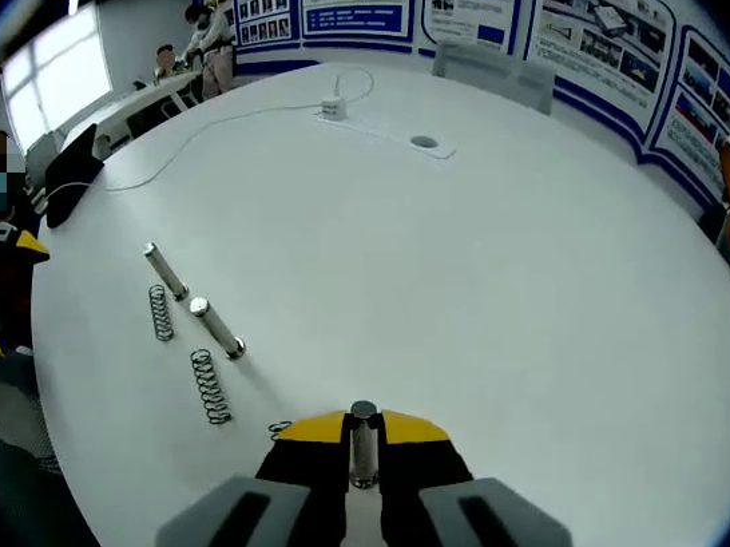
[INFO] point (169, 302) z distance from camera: 200 mm.
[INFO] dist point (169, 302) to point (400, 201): 244 mm.
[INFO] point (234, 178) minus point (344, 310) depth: 115 mm.
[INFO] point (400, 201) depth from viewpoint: 285 mm.
